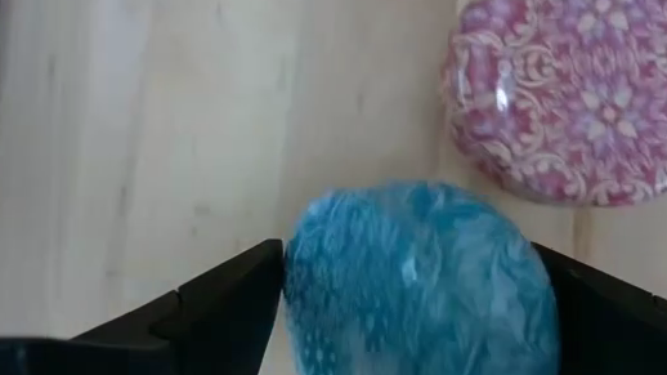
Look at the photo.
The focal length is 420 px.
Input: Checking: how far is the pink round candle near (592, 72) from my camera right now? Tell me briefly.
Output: Its depth is about 8.2 cm.
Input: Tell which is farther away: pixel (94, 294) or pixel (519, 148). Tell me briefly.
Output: Probably pixel (94, 294).
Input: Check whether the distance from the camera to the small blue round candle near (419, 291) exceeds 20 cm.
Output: no
